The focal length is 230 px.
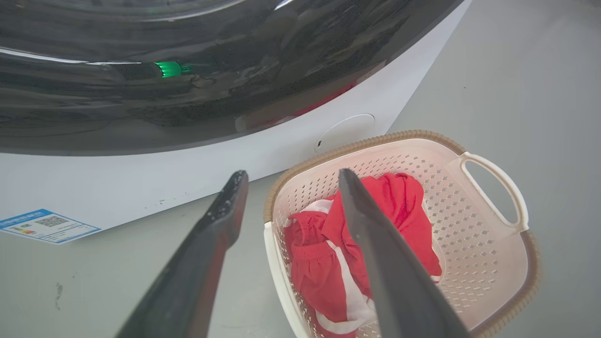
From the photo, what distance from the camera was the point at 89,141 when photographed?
177 mm

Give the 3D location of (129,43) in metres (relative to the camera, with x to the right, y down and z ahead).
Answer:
(-0.119, -0.081, 0.154)

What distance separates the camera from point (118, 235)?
407 millimetres

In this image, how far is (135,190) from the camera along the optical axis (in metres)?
0.322

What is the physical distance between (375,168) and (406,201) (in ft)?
0.251

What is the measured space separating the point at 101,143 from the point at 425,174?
45.3cm

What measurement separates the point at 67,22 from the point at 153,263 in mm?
377

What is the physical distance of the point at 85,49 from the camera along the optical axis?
0.143m

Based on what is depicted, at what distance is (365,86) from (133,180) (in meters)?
0.344

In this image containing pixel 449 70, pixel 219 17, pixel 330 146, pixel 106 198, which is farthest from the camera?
pixel 449 70

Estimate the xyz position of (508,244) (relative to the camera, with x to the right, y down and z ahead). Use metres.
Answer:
(0.285, 0.115, 0.301)

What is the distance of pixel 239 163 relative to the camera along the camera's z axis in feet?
1.206

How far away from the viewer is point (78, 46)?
14.0 centimetres

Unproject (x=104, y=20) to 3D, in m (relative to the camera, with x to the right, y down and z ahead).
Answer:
(-0.129, -0.092, 0.143)

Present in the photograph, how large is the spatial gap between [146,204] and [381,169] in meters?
0.398

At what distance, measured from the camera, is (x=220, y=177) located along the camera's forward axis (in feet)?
1.246

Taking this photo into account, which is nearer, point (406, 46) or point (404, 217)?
point (406, 46)

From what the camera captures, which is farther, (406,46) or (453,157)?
(453,157)

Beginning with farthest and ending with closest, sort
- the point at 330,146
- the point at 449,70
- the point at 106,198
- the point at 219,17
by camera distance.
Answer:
1. the point at 449,70
2. the point at 330,146
3. the point at 106,198
4. the point at 219,17

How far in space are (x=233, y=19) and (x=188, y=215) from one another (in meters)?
0.361

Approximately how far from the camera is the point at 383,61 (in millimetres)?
208

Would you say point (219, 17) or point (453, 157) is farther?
point (453, 157)

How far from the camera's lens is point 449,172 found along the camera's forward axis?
0.381m
